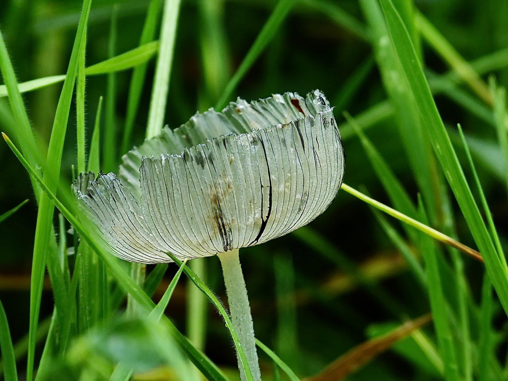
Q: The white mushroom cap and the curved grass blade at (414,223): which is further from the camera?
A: the curved grass blade
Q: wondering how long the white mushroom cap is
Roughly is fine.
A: about 0.03 m
